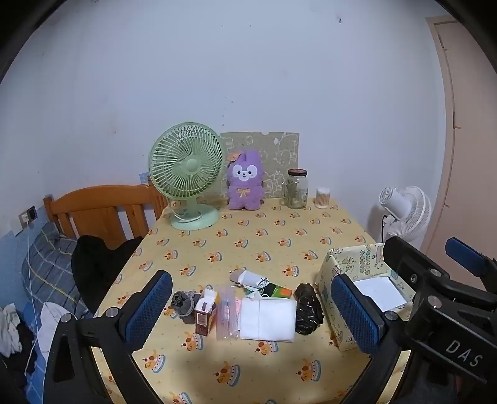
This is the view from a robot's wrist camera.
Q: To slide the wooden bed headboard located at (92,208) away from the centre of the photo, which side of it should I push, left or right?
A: Right.
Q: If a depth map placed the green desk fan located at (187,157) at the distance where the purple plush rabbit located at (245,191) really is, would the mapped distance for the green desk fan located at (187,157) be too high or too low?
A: Too high.
